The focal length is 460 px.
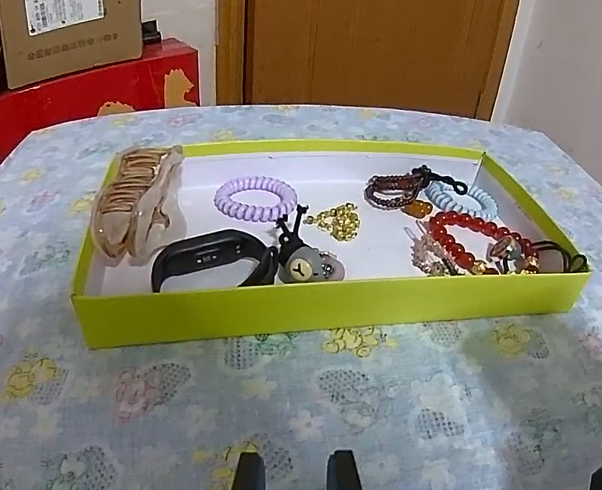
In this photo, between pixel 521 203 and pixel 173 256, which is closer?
pixel 173 256

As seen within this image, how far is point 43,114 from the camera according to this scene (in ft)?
2.262

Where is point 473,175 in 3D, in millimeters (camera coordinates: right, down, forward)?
(137, -60, 354)

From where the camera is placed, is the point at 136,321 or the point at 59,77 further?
the point at 59,77

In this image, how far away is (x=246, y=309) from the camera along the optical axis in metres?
0.202

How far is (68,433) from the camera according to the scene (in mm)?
163

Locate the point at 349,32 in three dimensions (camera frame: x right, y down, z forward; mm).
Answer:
(115, -522, 1039)

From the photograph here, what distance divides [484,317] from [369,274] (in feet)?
0.224

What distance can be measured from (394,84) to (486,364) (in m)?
1.113

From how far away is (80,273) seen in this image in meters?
0.200

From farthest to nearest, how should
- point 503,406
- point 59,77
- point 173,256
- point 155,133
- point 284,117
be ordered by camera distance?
point 59,77
point 284,117
point 155,133
point 173,256
point 503,406

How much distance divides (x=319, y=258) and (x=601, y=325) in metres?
0.186

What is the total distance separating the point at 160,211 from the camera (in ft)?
0.877

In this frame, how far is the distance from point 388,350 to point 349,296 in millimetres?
34

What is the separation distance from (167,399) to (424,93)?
1.258 meters

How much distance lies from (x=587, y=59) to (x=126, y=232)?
139.9 cm

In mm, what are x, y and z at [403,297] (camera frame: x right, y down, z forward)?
(49, 24, 216)

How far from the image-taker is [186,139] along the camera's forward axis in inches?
15.62

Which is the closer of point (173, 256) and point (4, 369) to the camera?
point (4, 369)

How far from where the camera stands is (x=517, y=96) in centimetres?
139.5

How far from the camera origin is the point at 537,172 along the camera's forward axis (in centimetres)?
41.7

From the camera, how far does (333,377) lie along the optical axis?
19.9 cm

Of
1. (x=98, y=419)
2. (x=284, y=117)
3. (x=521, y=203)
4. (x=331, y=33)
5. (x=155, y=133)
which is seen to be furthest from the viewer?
(x=331, y=33)
